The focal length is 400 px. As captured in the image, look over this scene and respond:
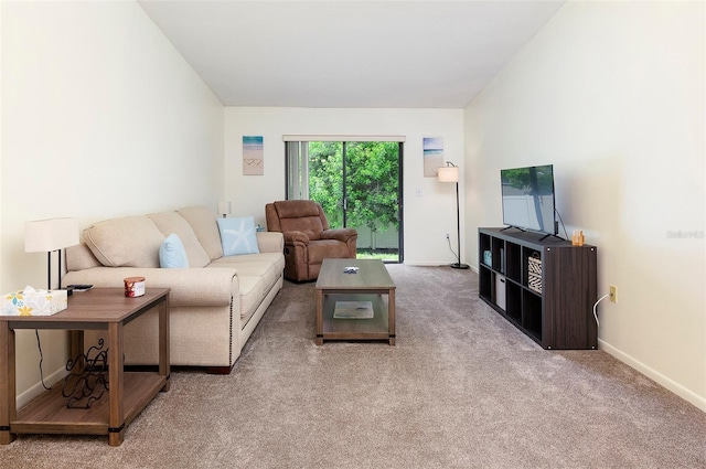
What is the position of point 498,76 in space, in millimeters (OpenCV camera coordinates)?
(1589, -1728, 4355)

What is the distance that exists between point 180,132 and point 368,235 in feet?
10.7

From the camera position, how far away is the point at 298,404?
1822mm

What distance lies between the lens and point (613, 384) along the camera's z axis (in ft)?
6.60

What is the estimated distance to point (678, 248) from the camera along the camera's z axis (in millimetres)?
1923

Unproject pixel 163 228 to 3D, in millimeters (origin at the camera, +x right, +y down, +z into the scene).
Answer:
(-1360, -40, 2859)

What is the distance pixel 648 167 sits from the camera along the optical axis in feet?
6.91

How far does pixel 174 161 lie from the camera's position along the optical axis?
3.71m

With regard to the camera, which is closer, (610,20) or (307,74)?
(610,20)

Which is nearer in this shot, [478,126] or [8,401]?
[8,401]

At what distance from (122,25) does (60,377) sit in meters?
2.24

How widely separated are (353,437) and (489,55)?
3.64m

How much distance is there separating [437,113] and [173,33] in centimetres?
374

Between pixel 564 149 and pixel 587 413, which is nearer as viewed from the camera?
pixel 587 413

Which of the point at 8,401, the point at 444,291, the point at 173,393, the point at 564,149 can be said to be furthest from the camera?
the point at 444,291

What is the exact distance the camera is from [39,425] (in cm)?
151

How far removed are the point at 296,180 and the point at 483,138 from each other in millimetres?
2738

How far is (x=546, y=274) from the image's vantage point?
2480mm

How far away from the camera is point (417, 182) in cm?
595

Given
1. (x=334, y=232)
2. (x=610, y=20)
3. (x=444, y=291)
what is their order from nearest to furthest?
(x=610, y=20) → (x=444, y=291) → (x=334, y=232)

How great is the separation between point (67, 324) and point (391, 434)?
1.31 m

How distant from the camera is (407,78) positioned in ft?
14.7

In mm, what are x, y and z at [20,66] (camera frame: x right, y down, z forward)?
(-1504, -758, 1798)
